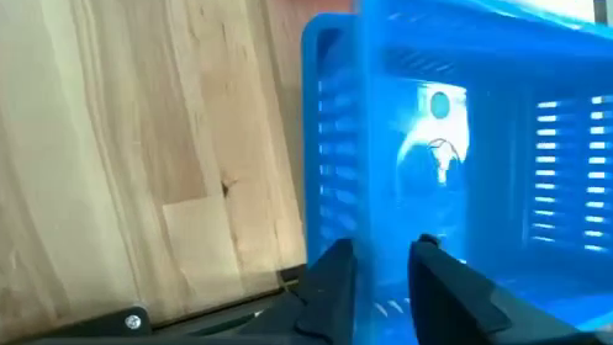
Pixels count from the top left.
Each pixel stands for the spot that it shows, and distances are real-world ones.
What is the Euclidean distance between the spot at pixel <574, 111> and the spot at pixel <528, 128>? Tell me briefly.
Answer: Approximately 2.4 cm.
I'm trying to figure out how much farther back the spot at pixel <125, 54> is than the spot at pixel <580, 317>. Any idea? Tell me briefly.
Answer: 15.3 cm behind.
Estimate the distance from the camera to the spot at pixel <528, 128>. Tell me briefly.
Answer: It's about 20.6 cm away.
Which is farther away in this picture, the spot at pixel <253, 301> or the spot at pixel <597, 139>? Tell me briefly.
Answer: The spot at pixel <253, 301> is deeper.
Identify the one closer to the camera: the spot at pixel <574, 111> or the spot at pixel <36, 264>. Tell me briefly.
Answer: The spot at pixel <574, 111> is nearer the lens.
